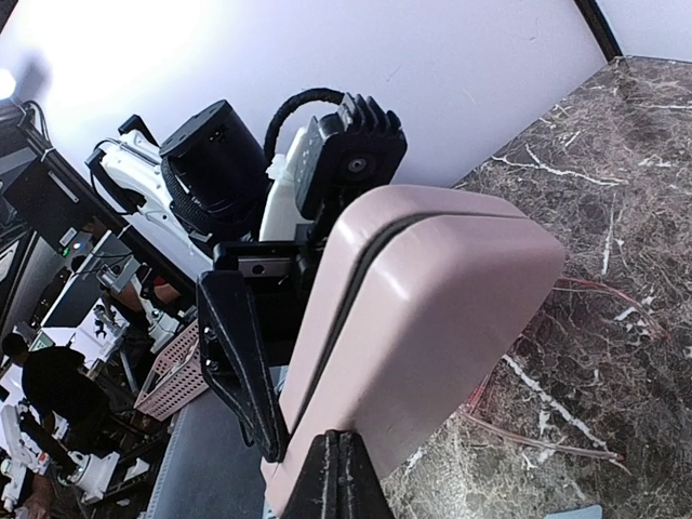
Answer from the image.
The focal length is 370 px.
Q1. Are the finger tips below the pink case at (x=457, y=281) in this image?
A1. Yes.

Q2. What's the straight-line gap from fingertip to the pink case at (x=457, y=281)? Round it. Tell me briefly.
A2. About 6 cm straight-line.

